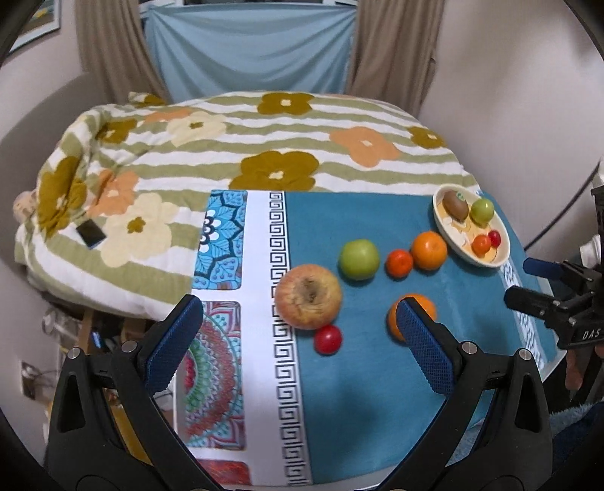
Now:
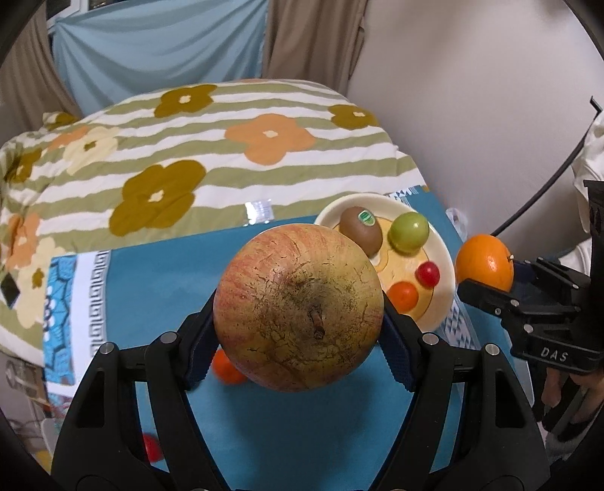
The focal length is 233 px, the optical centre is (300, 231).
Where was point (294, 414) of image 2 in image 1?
hidden
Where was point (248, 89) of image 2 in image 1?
[340, 103]
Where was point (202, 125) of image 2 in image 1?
[307, 126]
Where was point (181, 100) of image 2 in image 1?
[282, 103]
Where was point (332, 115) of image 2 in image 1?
[411, 135]
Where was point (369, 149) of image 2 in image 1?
[441, 165]
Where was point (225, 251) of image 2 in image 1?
[378, 204]
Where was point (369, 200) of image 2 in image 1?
[458, 189]
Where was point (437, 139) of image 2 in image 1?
[493, 164]
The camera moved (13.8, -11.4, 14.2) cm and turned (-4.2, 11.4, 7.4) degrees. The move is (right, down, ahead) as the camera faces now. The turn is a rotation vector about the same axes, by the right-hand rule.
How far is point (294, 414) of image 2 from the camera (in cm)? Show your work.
In image 1: hidden, so can't triangulate
Estimated depth ≈ 17.4 cm
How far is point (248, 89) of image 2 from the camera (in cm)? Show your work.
In image 1: (340, 103)
Lens distortion: too large to triangulate
Estimated depth ≈ 86.3 cm
